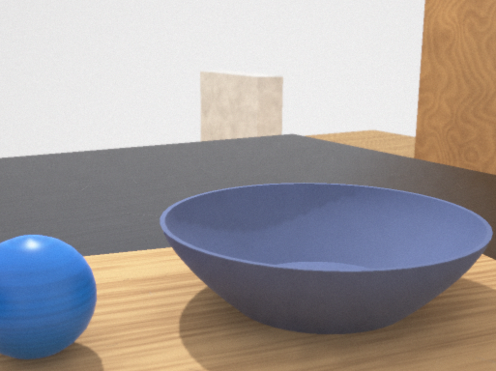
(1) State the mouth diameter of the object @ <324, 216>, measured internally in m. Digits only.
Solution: 0.126
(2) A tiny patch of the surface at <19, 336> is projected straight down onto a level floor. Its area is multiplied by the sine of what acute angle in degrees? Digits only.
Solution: 15
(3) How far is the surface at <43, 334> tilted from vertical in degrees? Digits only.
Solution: 15
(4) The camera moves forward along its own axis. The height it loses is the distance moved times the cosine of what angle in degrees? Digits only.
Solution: 78
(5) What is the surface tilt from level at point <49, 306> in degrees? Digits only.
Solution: 79
